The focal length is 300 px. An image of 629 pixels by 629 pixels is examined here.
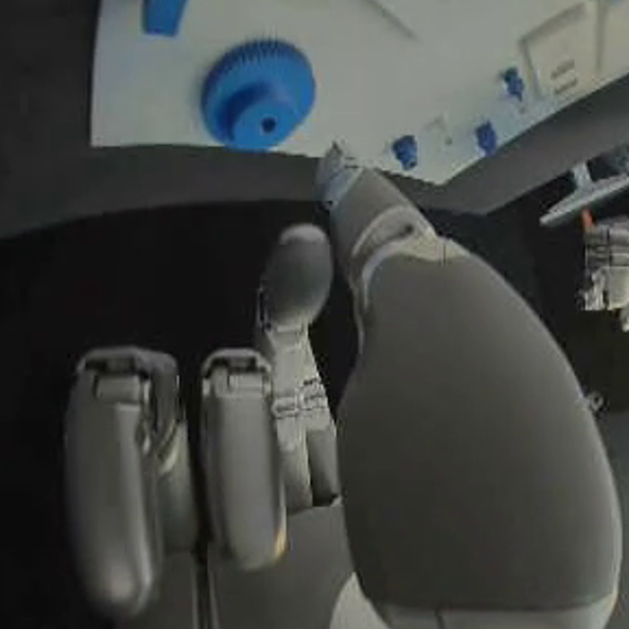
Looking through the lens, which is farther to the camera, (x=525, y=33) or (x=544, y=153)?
(x=544, y=153)

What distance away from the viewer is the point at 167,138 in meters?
0.149

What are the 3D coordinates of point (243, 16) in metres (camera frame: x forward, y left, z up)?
(0.097, 0.032, 0.097)

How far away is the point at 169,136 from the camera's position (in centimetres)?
14.8

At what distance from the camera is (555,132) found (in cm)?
28.9

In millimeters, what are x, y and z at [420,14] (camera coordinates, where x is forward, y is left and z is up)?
(113, -48, 123)

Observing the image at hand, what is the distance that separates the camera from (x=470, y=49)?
0.143 meters

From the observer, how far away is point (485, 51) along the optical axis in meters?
0.147

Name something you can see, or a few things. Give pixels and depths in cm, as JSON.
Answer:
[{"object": "gear", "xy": [258, 95], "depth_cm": 12.8}]

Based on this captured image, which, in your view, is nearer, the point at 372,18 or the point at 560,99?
the point at 372,18

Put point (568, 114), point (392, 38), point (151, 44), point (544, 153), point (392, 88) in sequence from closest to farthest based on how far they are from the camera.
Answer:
point (151, 44)
point (392, 38)
point (392, 88)
point (568, 114)
point (544, 153)

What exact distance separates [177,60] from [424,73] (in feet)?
0.490

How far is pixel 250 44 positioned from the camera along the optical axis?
113 millimetres

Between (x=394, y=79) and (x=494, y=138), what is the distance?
158 millimetres

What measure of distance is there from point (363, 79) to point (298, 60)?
0.053 meters

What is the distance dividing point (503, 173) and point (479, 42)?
356 millimetres

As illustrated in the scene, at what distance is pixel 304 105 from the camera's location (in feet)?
0.478

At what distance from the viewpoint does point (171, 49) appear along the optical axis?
0.100 m
